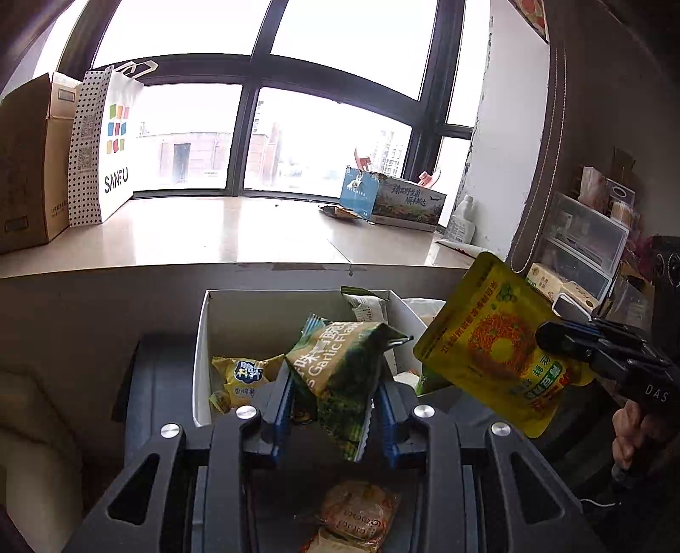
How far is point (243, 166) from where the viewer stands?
0.777 meters

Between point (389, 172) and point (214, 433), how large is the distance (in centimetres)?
115.9

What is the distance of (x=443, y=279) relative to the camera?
0.596 meters

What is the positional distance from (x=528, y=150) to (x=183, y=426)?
1.030 m

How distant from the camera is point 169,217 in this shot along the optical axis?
51.8cm

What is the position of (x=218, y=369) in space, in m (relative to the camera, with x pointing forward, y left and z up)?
(0.286, 0.141, -0.091)

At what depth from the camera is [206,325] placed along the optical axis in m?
0.300

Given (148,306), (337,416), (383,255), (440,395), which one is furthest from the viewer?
(383,255)

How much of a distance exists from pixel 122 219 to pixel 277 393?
0.668m

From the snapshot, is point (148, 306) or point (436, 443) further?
point (148, 306)

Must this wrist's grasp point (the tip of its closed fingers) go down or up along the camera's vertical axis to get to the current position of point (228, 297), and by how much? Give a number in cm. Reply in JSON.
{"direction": "up", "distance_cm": 3.2}

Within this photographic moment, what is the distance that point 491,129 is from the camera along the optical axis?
2.123 ft

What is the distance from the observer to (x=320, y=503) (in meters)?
0.211

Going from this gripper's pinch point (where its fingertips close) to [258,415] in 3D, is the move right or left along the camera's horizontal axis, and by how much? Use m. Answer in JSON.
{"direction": "left", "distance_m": 0.025}

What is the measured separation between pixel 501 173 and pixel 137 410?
105.5 cm

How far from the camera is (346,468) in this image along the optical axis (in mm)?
263

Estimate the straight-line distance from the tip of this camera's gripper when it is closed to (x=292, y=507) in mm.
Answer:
211

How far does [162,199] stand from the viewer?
65.0 cm

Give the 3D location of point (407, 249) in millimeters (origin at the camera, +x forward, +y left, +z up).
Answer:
(634, -182, 115)

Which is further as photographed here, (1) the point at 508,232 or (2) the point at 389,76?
(2) the point at 389,76

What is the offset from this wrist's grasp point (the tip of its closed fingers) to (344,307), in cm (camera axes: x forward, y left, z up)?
(27.2, -1.4, 1.5)

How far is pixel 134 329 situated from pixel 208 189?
1.996 feet

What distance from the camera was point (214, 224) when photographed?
1.691 ft

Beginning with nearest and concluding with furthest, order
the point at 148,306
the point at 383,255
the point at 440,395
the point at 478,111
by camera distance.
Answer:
1. the point at 440,395
2. the point at 148,306
3. the point at 383,255
4. the point at 478,111

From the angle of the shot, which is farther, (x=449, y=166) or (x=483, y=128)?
(x=449, y=166)

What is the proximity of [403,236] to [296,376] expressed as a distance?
0.709 metres

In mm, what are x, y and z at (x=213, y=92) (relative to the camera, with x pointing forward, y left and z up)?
(604, 407, 674)
